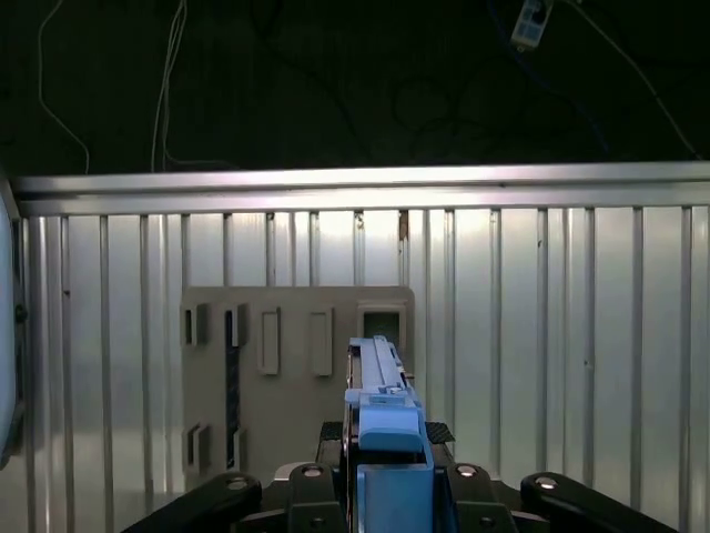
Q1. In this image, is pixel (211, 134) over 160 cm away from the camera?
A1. No

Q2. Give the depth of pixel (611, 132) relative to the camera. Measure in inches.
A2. 45.9 in

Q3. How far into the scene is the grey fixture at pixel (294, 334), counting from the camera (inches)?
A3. 15.2 in

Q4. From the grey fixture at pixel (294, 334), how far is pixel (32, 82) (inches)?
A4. 57.2 in

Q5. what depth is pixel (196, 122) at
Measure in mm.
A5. 1261 mm

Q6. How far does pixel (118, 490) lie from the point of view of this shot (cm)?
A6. 41.2 cm

